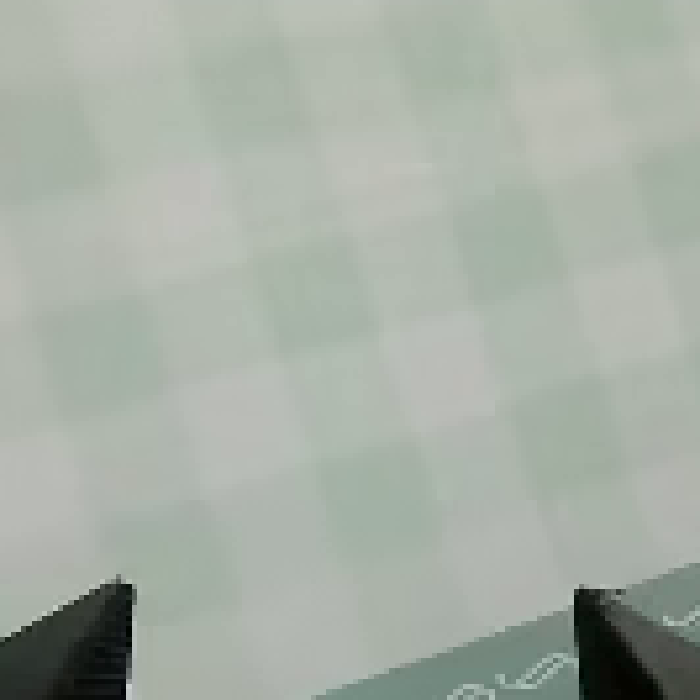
Q1. Give the depth of the surface at x=428, y=328 relative to the camera. I need it in centimeters.
A1. 47.0

Q2. I'd like the distance from the camera to the surface at x=376, y=507. I need it in centimeters.
A2. 45.1

Q3. Could you work out the distance between the surface at x=428, y=328 and the surface at x=376, y=507, in centimeters?
A3. 7.0

Q4. How far does the surface at x=544, y=481 lie from the point of view of this shot, in centimeters?
A4. 46.7

Q5. How far is the surface at x=313, y=176 away from the surface at x=360, y=265, in centimeters?
A5. 3.8

Q6. More than 20 centimeters between the camera and the surface at x=360, y=265? True or false?
A6. True

Q7. What's the camera depth reading for the surface at x=281, y=28, in centimeters?
A7. 48.1

